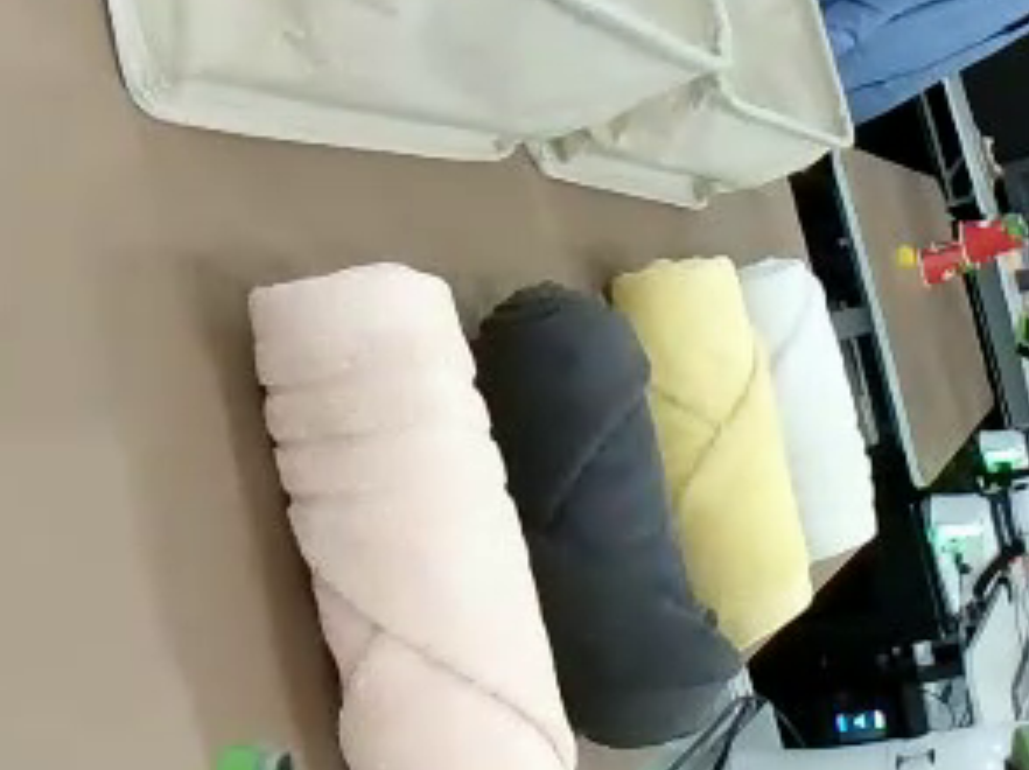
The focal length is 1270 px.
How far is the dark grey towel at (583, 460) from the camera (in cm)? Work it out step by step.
Real size ≈ 20.6 cm
Opposite edges: (530, 288), (669, 736)
Size in the image = √((669 − 530)² + (736 − 288)²) = 469 px
Depth = focal length × real size / size in the image = 1270 × 20.6 / 469 = 55.8 cm
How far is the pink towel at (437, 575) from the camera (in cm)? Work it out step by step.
Real size ≈ 7.1 cm
Opposite edges: (321, 605), (524, 554)
Size in the image = √((524 − 321)² + (605 − 554)²) = 209 px
Depth = focal length × real size / size in the image = 1270 × 7.1 / 209 = 43.1 cm
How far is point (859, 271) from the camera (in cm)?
199.6
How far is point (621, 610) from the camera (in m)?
0.538
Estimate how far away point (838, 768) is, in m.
1.051
